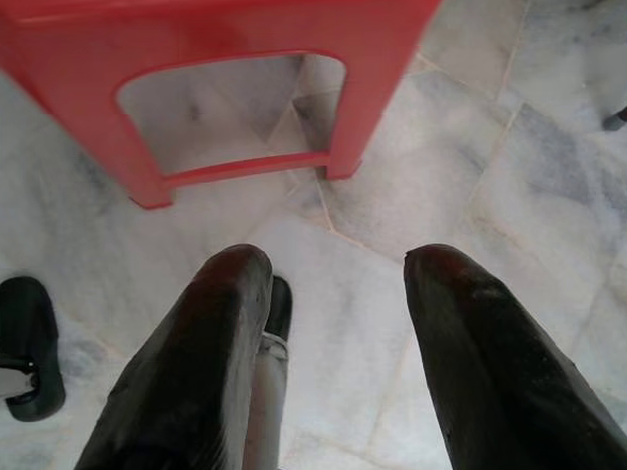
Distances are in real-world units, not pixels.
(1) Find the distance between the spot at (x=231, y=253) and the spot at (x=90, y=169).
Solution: Approx. 61.8 centimetres
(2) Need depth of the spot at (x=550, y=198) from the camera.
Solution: Approx. 71.5 centimetres
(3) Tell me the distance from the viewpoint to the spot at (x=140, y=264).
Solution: Approx. 62.7 centimetres
